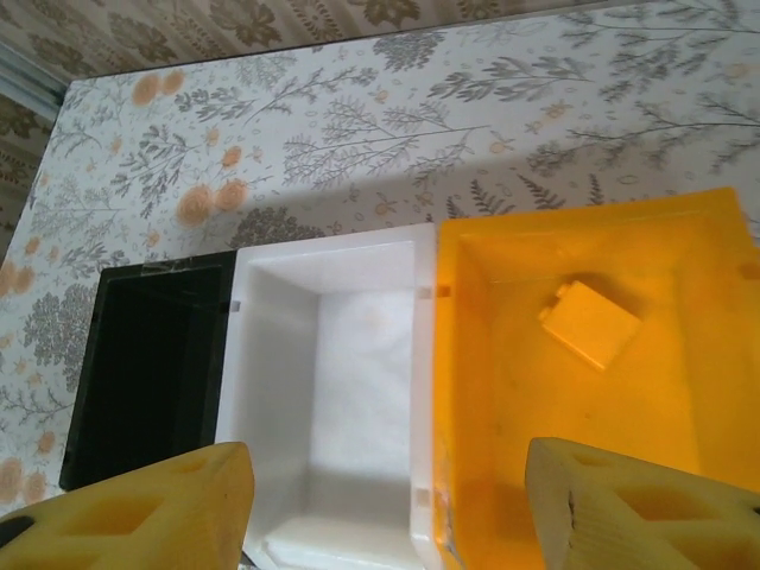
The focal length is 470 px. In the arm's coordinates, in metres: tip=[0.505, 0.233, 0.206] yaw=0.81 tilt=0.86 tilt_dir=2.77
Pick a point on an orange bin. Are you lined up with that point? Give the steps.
Orange bin: at (701, 393)
Going straight down, the gripper lands at: (523, 450)
Gap right in the picture ≈ 0.085 m
Gap up in the picture ≈ 0.023 m
Picture right, in the arm's axes = (cos(yaw), sin(yaw)) = (cos(0.81), sin(0.81)) = (0.689, 0.724)
Picture up, in the arm's axes = (-sin(yaw), cos(yaw)) = (-0.724, 0.689)
Move = gap right × picture right + gap up × picture up = 0.085 × (0.689, 0.724) + 0.023 × (-0.724, 0.689) = (0.042, 0.077) m
Goal = tip + move = (0.505, 0.233) + (0.042, 0.077) = (0.547, 0.310) m
Length of the move = √(0.042² + 0.077²) = 0.088 m
Lined up (within 0.02 m)? 0.088 ≥ 0.02, so no
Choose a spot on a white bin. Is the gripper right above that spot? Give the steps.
White bin: at (346, 393)
Going straight down, the gripper lands at: (523, 450)
Gap right in the picture ≈ -0.109 m
Gap up in the picture ≈ 0.036 m
Picture right, in the arm's axes = (cos(yaw), sin(yaw)) = (cos(0.81), sin(0.81)) = (0.689, 0.724)
Picture up, in the arm's axes = (-sin(yaw), cos(yaw)) = (-0.724, 0.689)
Move = gap right × picture right + gap up × picture up = -0.109 × (0.689, 0.724) + 0.036 × (-0.724, 0.689) = (-0.101, -0.054) m
Goal = tip + move = (0.505, 0.233) + (-0.101, -0.054) = (0.404, 0.179) m
Length of the move = √((-0.101)² + (-0.054)²) = 0.115 m
Lined up (within 0.02 m)? 0.115 ≥ 0.02, so no
